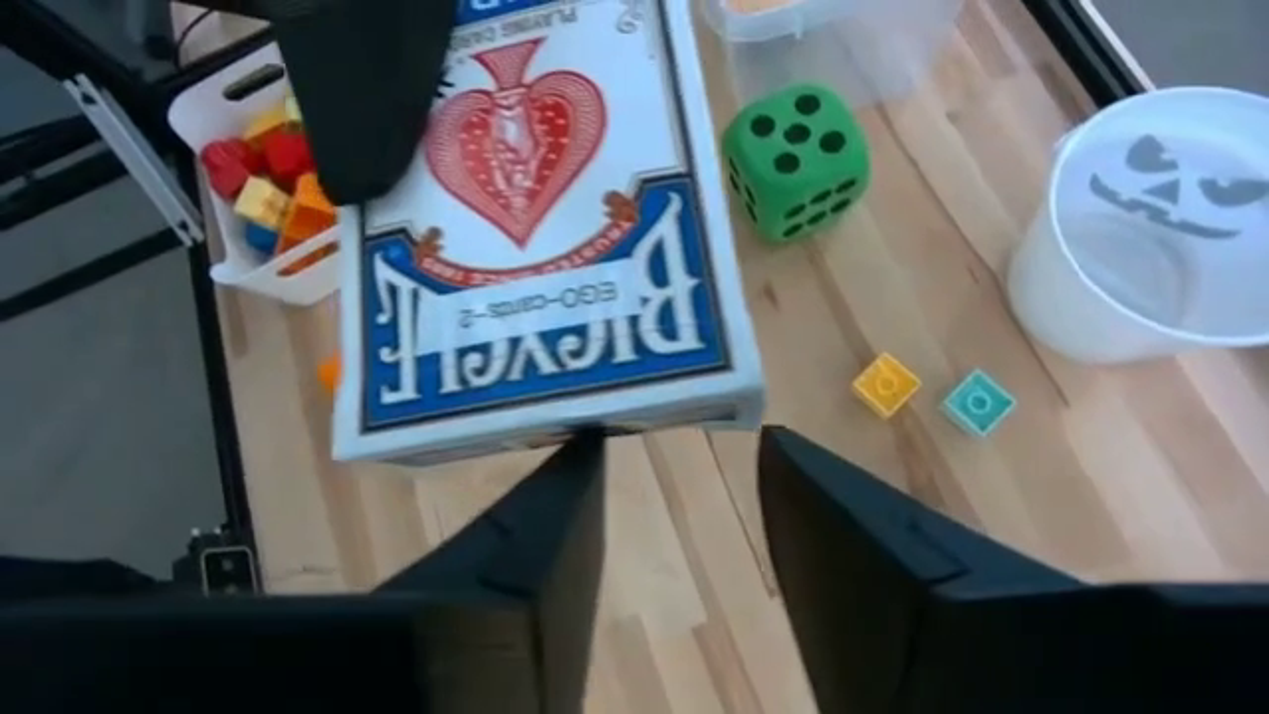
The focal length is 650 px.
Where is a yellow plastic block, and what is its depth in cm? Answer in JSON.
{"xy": [262, 205], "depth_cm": 51.6}
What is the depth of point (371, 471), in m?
0.51
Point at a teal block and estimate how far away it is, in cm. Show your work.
Location: (980, 403)
Endpoints: (958, 387), (998, 422)
Span in pixels = √((998 - 958)² + (422 - 387)²) = 53 px
Real span ≈ 3.4 cm
Distance from the camera = focal length × real span / span in pixels = 650 × 3.4 / 53 = 41.7 cm
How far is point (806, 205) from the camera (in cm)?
43.9
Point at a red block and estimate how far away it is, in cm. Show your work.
Location: (230, 161)
Endpoints: (211, 182), (247, 145)
Span in pixels = √((247 - 211)² + (182 - 145)²) = 52 px
Real span ≈ 4.4 cm
Distance from the camera = focal length × real span / span in pixels = 650 × 4.4 / 52 = 55.0 cm
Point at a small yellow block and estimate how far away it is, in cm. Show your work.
Location: (883, 385)
Endpoints: (867, 367), (903, 402)
Span in pixels = √((903 - 867)² + (402 - 367)²) = 50 px
Real span ≈ 3.2 cm
Distance from the camera = focal length × real span / span in pixels = 650 × 3.2 / 50 = 41.6 cm
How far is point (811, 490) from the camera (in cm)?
8.1
